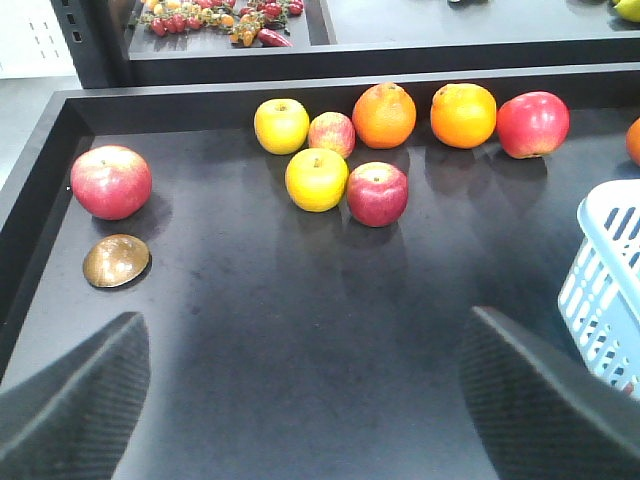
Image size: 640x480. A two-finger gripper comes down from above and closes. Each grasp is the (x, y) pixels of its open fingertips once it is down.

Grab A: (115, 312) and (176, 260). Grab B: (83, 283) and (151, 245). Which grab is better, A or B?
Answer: B

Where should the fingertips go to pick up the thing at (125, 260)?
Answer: [[82, 282], [150, 244]]

